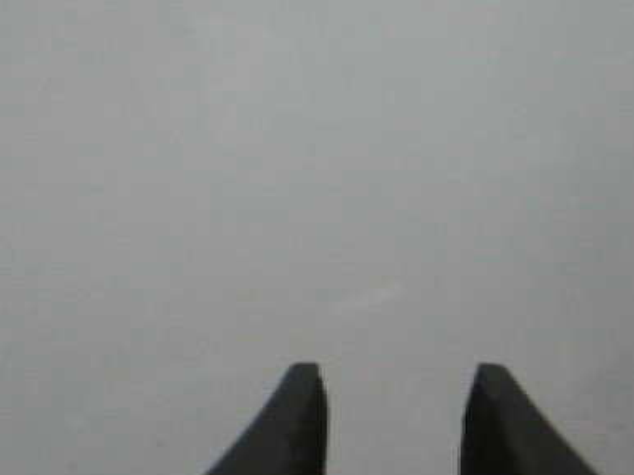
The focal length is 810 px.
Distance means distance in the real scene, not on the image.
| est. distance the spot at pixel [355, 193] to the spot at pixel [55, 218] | 10cm. |
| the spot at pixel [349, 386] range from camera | 30cm. |
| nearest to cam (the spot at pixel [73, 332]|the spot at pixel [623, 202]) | The spot at pixel [73, 332]. |
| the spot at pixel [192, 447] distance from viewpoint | 28cm. |
